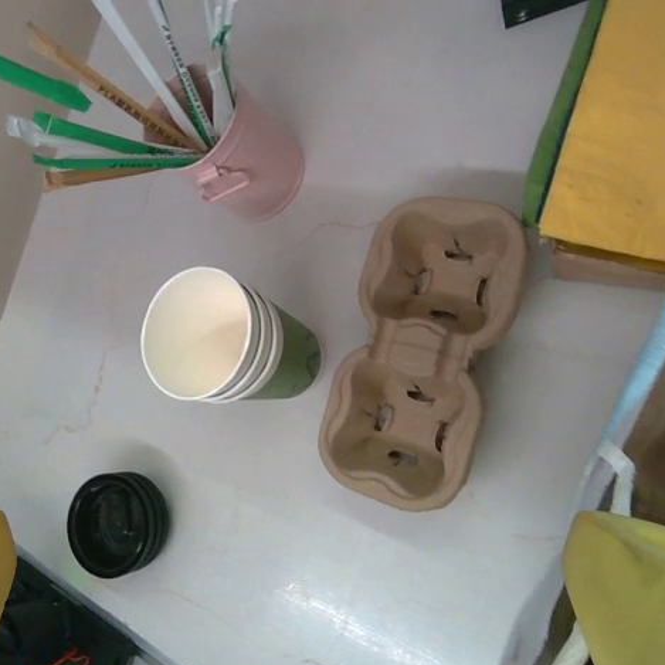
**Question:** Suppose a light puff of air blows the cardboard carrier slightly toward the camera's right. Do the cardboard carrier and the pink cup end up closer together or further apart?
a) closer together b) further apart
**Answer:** b

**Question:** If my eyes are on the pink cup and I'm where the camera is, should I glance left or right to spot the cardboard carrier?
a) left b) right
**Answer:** b

